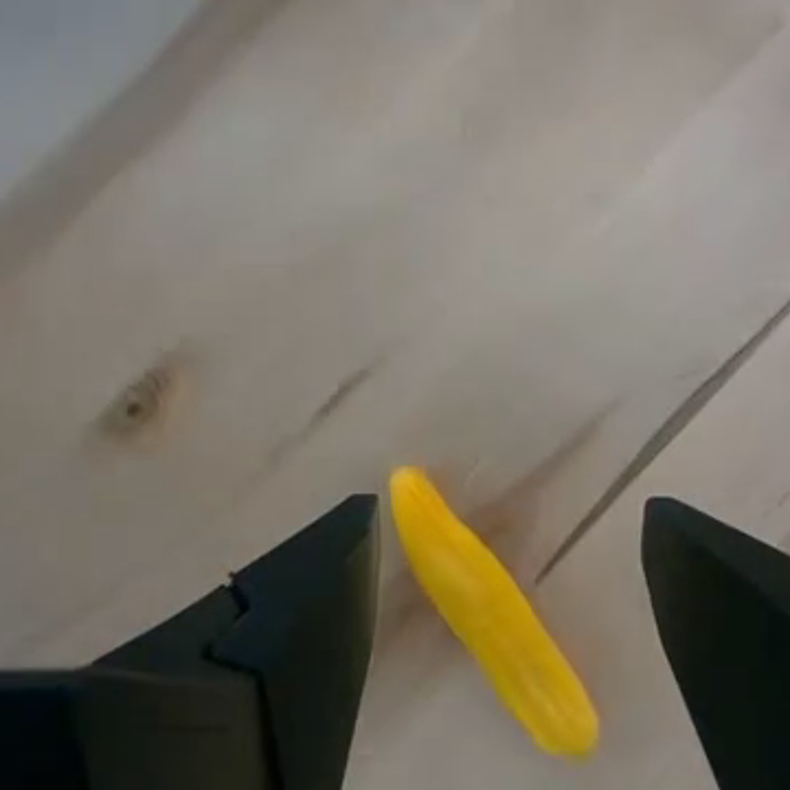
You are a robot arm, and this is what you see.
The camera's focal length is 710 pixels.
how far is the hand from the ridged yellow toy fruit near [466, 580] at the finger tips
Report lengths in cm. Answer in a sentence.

The gap between the jaw tips and the ridged yellow toy fruit near [466, 580] is about 3 centimeters.

